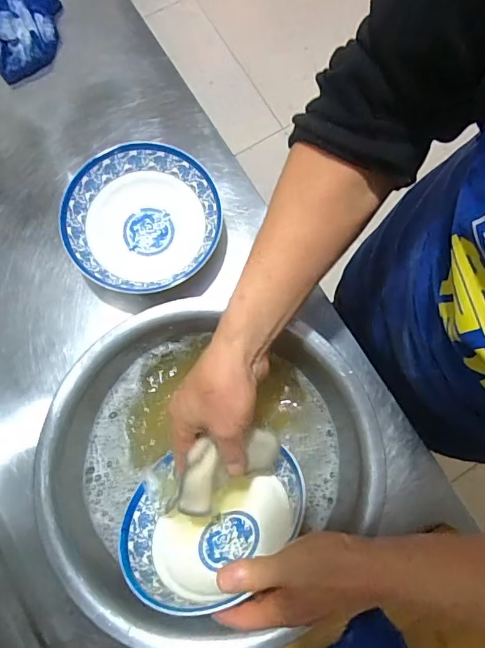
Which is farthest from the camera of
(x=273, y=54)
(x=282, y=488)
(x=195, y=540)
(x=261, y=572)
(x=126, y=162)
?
(x=273, y=54)

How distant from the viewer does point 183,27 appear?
1551 mm

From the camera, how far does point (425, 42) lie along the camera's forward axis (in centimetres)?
29.3

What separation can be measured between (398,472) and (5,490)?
501 mm

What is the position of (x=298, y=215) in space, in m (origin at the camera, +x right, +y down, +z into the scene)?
(0.045, -0.087, 0.377)

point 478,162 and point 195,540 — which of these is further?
point 195,540

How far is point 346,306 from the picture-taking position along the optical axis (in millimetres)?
814

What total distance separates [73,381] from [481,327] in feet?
1.33

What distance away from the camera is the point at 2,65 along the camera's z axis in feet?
2.31

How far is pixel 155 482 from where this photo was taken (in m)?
0.54

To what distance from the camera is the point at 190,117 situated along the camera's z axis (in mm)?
695

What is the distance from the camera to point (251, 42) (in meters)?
1.52

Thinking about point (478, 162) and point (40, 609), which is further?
point (40, 609)

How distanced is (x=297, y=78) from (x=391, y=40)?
139.4 centimetres

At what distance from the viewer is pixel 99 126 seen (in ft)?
2.25

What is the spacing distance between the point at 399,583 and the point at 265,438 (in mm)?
170

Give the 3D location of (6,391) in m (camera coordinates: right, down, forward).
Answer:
(-0.310, 0.089, 0.622)

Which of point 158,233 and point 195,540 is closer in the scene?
point 195,540

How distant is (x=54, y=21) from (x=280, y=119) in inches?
37.17

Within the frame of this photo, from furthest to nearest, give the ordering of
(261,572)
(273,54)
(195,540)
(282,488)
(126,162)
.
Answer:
(273,54) → (126,162) → (195,540) → (282,488) → (261,572)

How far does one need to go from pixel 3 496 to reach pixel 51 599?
0.14m

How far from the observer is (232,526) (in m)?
0.52

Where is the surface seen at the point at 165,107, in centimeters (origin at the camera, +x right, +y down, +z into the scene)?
(-11.5, -32.1, 69.8)
